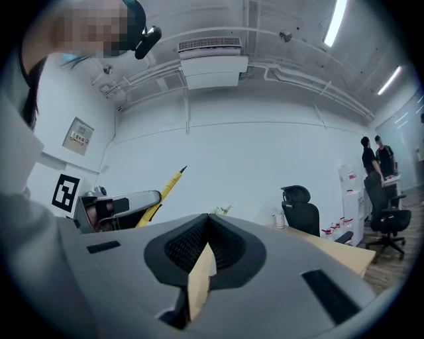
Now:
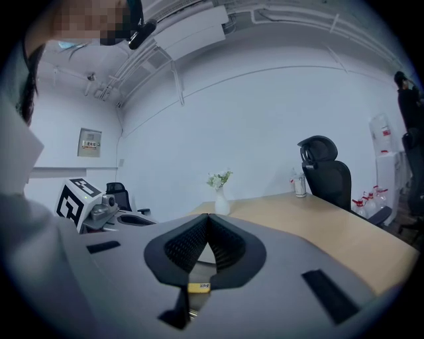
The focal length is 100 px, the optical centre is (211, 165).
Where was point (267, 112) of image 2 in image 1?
[259, 158]
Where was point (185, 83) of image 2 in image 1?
[193, 113]
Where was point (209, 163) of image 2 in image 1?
[205, 194]
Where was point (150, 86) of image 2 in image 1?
[157, 102]
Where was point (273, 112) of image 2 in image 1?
[263, 159]
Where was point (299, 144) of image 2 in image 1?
[282, 188]
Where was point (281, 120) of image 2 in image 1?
[269, 166]
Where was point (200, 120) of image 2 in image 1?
[202, 153]
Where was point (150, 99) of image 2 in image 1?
[155, 116]
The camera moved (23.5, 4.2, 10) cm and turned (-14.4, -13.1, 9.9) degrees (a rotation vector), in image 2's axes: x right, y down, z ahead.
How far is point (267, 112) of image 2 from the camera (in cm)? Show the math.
In image 1: (259, 158)
Lens distortion: too large to triangulate
Estimated depth ≈ 83.8 cm
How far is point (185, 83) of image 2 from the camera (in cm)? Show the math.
In image 1: (193, 113)
Lens distortion: too large to triangulate
Estimated depth ≈ 118.4 cm
